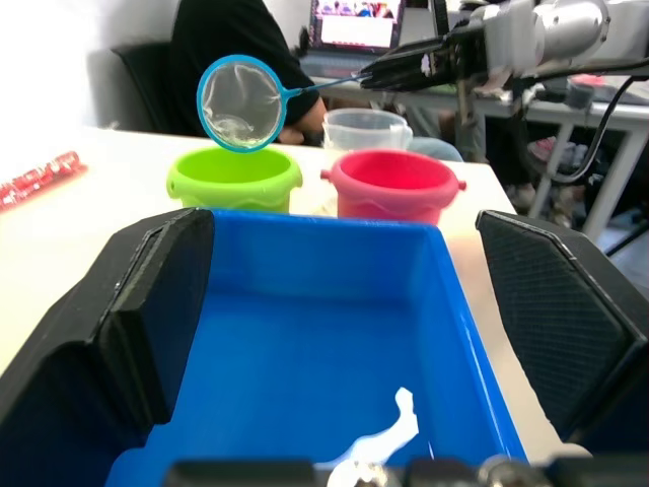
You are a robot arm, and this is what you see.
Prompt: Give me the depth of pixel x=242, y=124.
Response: ~34.1 centimeters

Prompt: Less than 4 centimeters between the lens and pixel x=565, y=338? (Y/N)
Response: N

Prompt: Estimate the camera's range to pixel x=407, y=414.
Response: ~23.1 centimeters

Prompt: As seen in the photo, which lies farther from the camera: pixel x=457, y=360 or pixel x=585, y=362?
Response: Pixel x=457, y=360

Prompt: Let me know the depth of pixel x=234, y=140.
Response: ~34.1 centimeters

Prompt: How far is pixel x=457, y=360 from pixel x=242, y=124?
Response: ~25.3 centimeters

